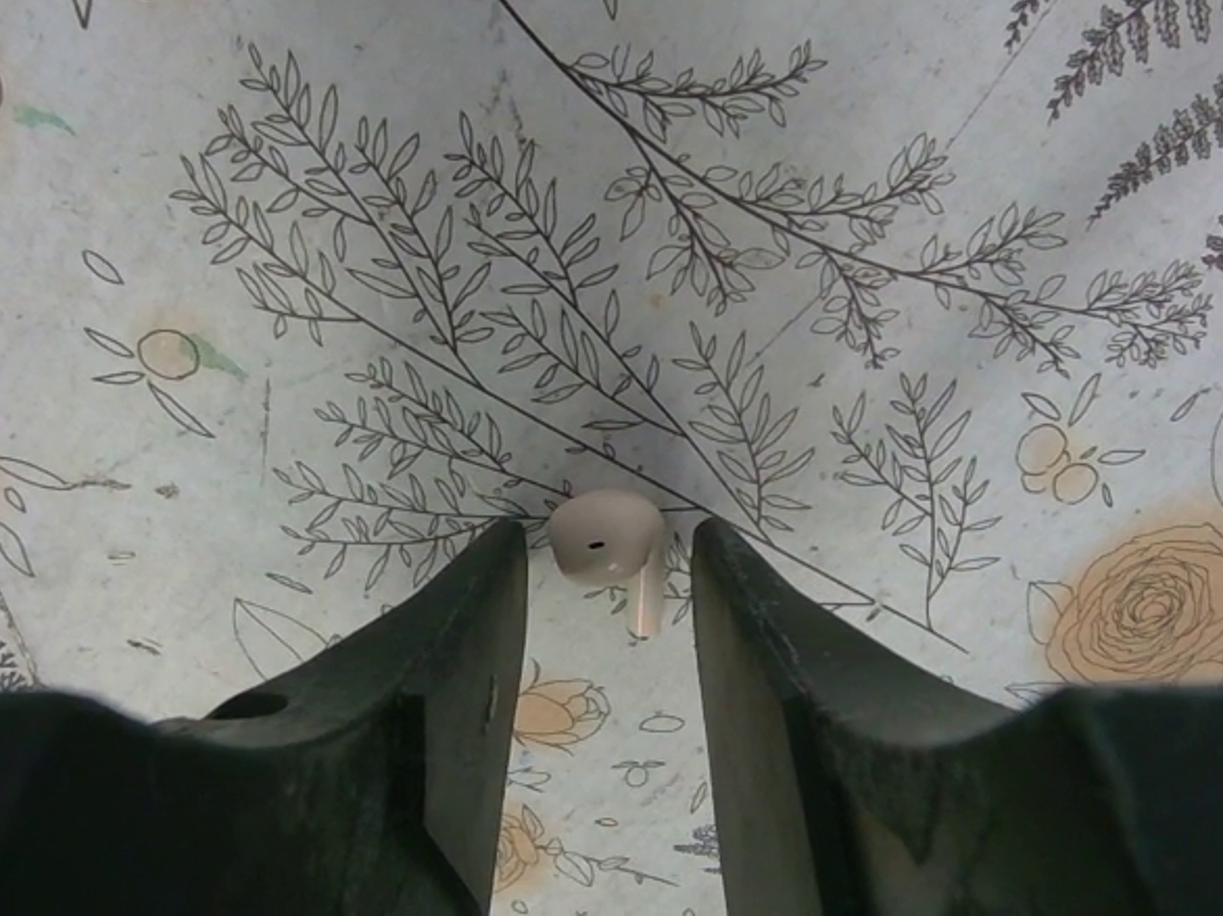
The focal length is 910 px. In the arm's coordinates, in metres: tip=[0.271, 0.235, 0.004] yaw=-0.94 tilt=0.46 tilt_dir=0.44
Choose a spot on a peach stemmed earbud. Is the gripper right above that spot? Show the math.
Peach stemmed earbud: pixel (606, 524)
Where the gripper would land: (606, 536)
Error right in the picture ≈ 0.000 m
Error up in the picture ≈ 0.002 m
Picture right, in the arm's axes = (cos(yaw), sin(yaw)) = (cos(-0.94), sin(-0.94)) = (0.590, -0.808)
Picture up, in the arm's axes = (-sin(yaw), cos(yaw)) = (0.808, 0.590)
Move = error right × picture right + error up × picture up = 0.000 × (0.590, -0.808) + 0.002 × (0.808, 0.590) = (0.002, 0.001) m
Goal = tip + move = (0.271, 0.235) + (0.002, 0.001) = (0.273, 0.236) m
Length of the move = √(0.002² + 0.001²) = 0.002 m
Lined up (within 0.02 m)? 0.002 < 0.02, so yes
